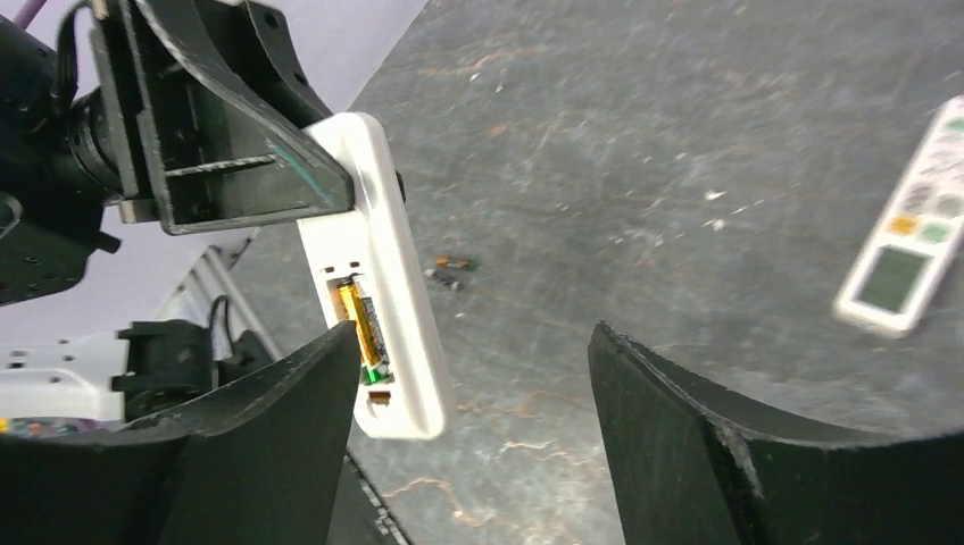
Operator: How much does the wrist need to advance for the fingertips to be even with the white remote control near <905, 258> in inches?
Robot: approximately 3.8 inches
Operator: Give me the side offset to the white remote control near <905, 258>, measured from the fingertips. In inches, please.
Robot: right by 9.4 inches
